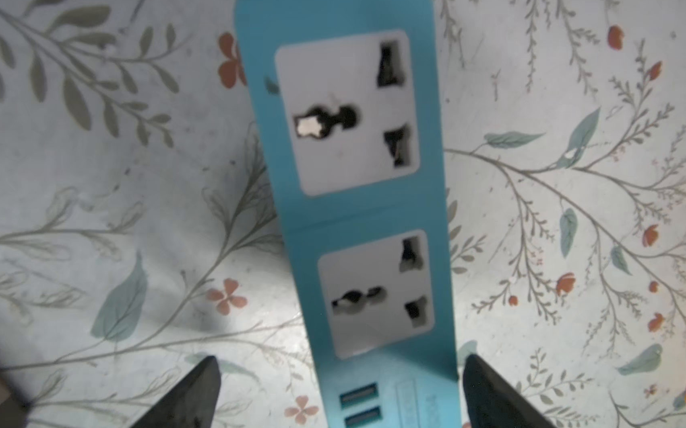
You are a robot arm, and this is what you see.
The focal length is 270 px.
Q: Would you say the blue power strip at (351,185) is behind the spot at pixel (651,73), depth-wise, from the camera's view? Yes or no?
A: no
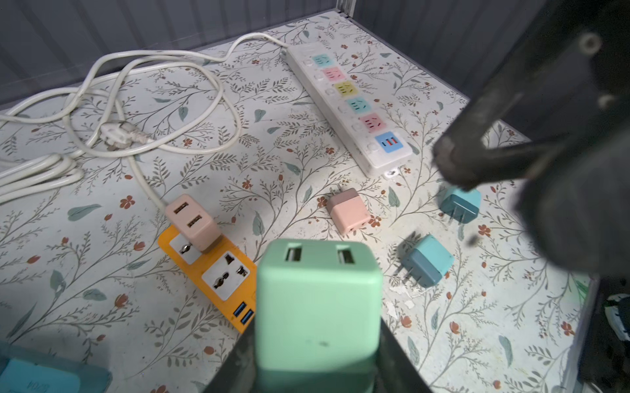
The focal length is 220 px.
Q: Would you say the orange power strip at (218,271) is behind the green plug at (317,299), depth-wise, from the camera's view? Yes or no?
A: yes
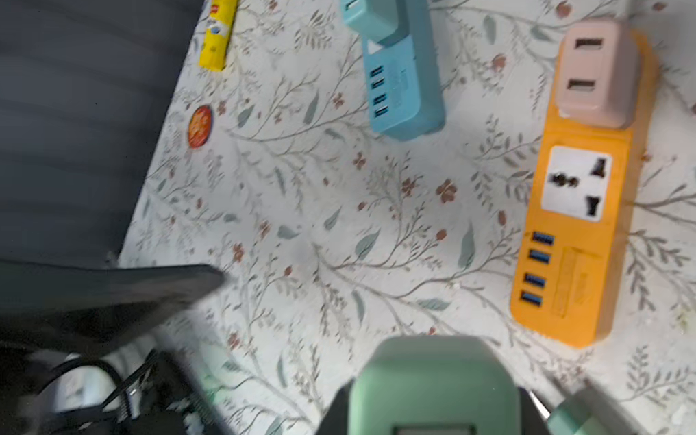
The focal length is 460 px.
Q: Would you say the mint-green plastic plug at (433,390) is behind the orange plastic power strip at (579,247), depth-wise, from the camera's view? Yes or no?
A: no
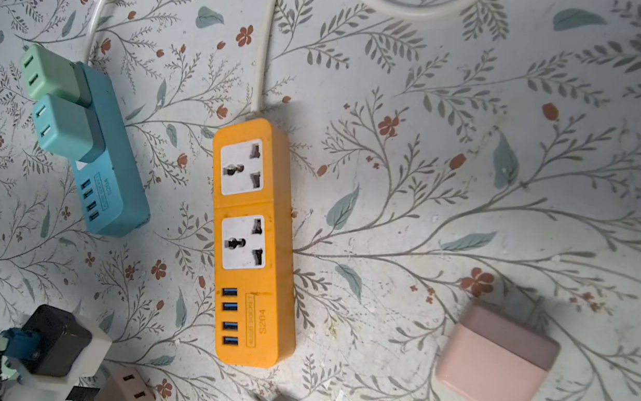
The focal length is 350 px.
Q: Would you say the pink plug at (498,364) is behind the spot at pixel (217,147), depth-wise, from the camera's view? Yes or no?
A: no
